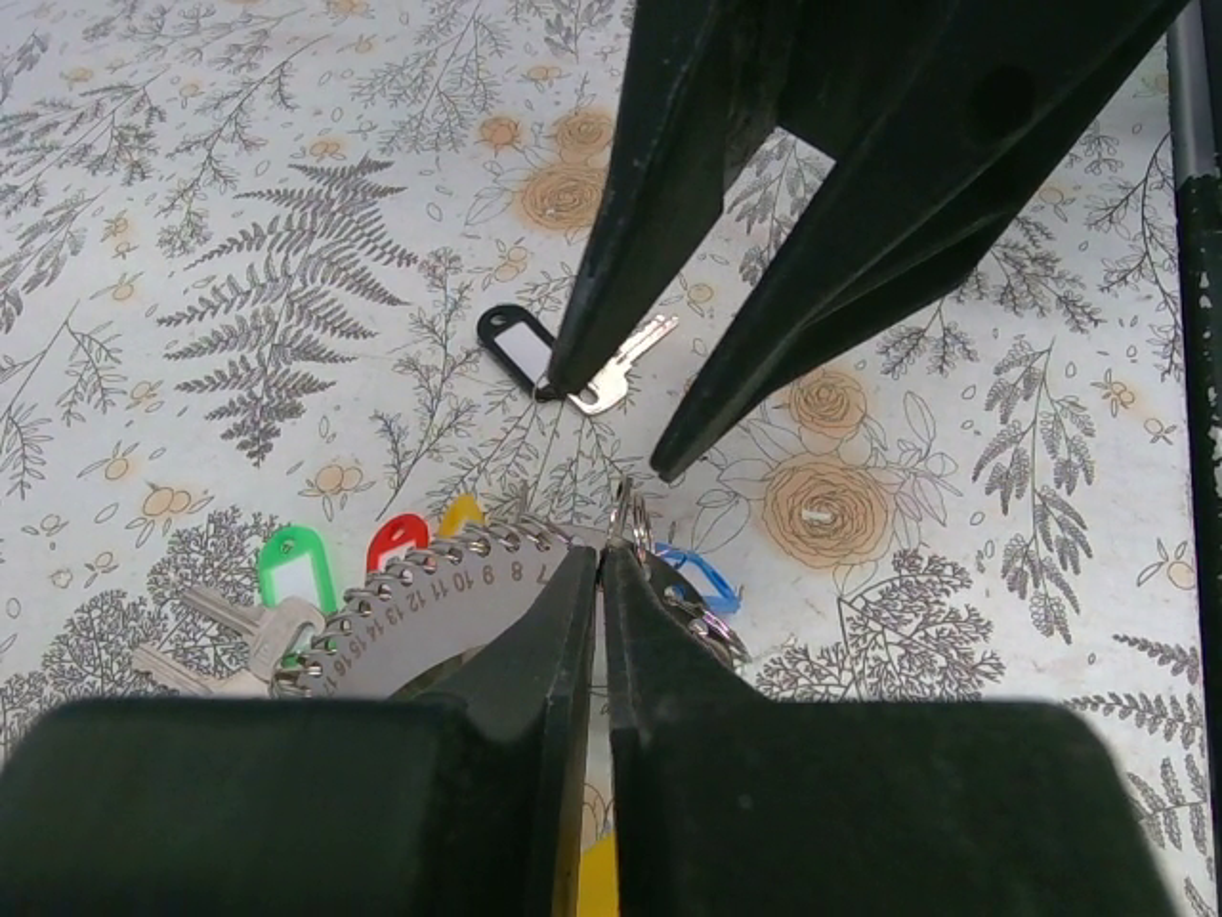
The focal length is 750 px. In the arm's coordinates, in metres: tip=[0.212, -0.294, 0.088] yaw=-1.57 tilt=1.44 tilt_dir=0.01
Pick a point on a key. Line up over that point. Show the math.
Key: at (613, 386)
Going straight down, the gripper lands at: (618, 672)
Gap right in the picture ~ -0.002 m
Gap up in the picture ~ 0.099 m
Picture right, in the arm's axes = (cos(yaw), sin(yaw)) = (cos(-1.57), sin(-1.57)) = (0.001, -1.000)
Picture up, in the arm's axes = (-sin(yaw), cos(yaw)) = (1.000, 0.001)
Move = gap right * picture right + gap up * picture up = -0.002 * (0.001, -1.000) + 0.099 * (1.000, 0.001) = (0.099, 0.002) m
Target = tip + move = (0.212, -0.294) + (0.099, 0.002) = (0.311, -0.292) m
Length of the move = sqrt(0.099**2 + 0.002**2) = 0.099 m
Lined up before moving (within 0.02 m)? 0.099 >= 0.02, so no
